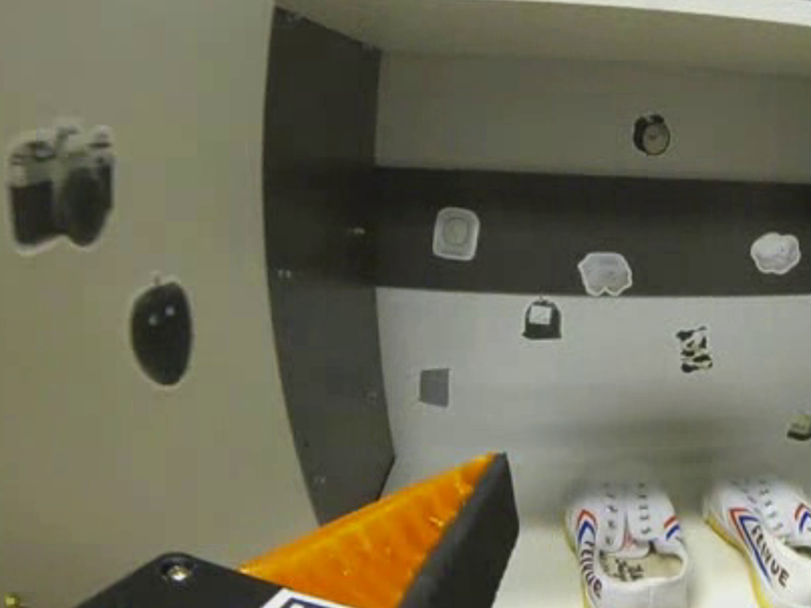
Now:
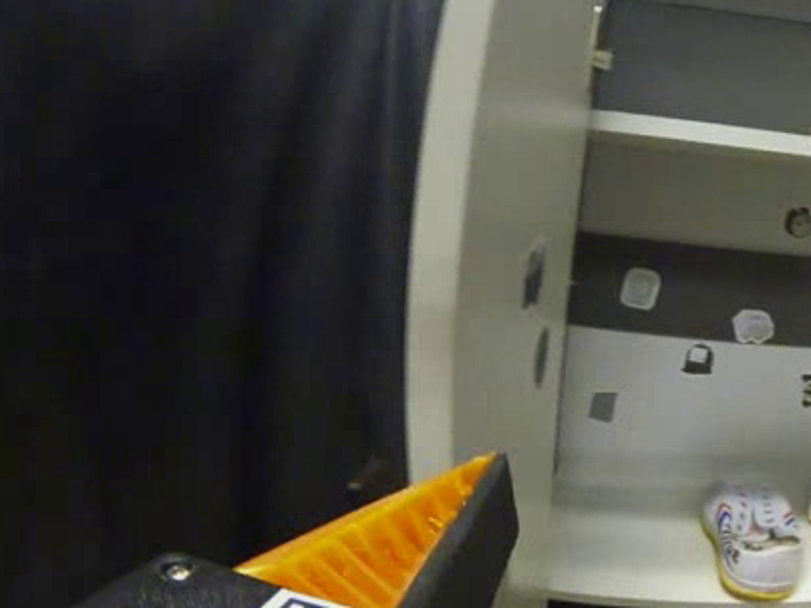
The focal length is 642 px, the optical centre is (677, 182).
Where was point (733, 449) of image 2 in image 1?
[598, 434]
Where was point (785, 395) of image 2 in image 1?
[658, 360]
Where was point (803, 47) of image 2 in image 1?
out of view
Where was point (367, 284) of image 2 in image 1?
hidden
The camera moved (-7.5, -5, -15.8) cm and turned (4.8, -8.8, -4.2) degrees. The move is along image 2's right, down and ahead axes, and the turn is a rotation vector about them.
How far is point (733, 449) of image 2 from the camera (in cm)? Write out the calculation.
In image 1: (598, 434)
Lens distortion: too large to triangulate
Estimated depth: about 72.5 cm
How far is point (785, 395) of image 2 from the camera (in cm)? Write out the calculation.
In image 1: (658, 360)
Lens distortion: too large to triangulate
Estimated depth: about 72.8 cm
